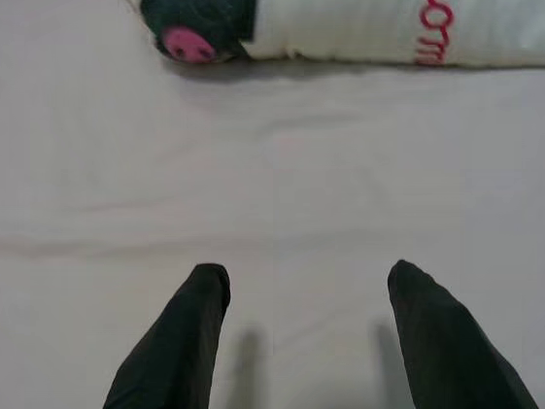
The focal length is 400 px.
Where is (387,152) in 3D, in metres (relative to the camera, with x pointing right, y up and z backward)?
(0.071, 0.032, -0.247)

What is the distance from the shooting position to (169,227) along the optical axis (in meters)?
0.235

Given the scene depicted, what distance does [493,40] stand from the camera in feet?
0.883

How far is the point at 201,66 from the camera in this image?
353 mm

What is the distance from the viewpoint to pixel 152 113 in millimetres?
320

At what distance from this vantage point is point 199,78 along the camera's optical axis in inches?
13.47

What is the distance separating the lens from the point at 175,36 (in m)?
0.307

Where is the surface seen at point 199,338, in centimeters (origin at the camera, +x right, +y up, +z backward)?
(-1.4, -2.5, -7.5)

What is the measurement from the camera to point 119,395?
6.3cm

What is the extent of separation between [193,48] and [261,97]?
2.61 inches

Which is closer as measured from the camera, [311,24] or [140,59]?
[311,24]

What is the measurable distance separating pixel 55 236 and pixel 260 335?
5.92 inches

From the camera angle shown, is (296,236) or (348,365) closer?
(348,365)

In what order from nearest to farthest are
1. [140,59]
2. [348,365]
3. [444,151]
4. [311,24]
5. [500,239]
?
[348,365], [500,239], [444,151], [311,24], [140,59]

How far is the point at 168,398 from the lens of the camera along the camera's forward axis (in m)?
0.062

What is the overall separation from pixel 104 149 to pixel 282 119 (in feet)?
0.440

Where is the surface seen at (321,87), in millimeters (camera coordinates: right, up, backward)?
(37, 88, -302)

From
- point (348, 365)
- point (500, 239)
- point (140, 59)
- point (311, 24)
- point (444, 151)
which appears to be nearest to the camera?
point (348, 365)

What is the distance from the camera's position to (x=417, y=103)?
0.892 ft

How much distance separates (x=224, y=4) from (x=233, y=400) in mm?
255

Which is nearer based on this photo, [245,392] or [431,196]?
[245,392]

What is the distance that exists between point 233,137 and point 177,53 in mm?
99

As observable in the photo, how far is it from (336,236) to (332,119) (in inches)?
3.93
